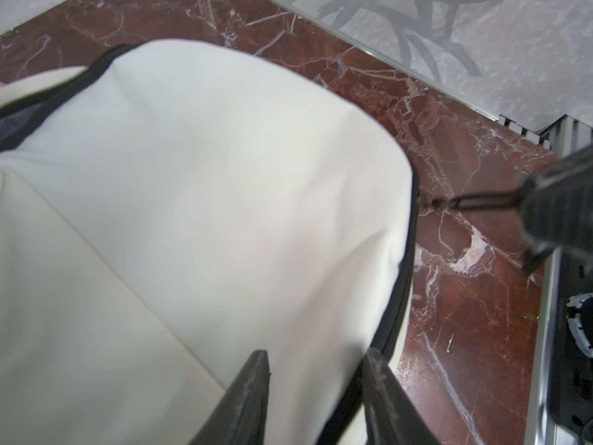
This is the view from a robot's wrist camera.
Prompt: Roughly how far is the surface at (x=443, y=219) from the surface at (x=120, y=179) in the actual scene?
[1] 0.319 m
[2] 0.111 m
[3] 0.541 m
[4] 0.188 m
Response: 1

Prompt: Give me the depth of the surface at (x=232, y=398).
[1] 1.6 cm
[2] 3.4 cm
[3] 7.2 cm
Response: 3

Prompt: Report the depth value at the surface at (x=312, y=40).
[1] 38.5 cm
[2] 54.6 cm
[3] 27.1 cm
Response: 1

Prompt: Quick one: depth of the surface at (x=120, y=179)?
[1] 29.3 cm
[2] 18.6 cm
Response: 2

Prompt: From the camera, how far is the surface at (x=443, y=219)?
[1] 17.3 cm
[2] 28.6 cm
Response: 2

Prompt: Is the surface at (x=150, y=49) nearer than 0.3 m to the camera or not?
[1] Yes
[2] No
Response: 1

